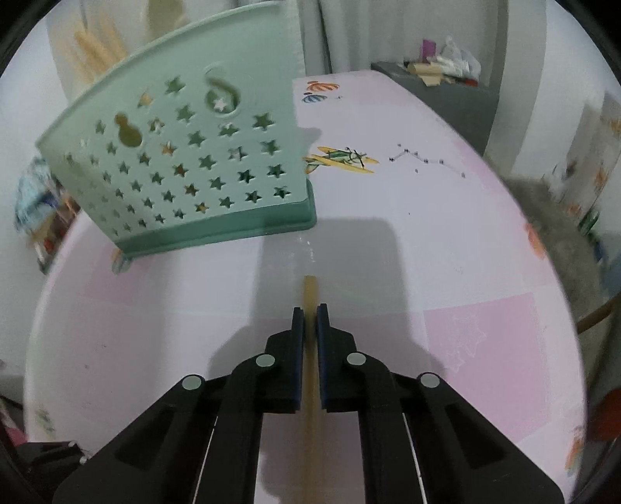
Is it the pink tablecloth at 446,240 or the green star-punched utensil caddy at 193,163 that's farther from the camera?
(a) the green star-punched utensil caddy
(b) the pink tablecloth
b
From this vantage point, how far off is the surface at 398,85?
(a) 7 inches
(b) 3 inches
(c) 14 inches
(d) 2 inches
c
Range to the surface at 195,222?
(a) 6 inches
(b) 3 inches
a
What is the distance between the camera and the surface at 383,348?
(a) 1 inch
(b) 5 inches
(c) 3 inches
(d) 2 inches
b
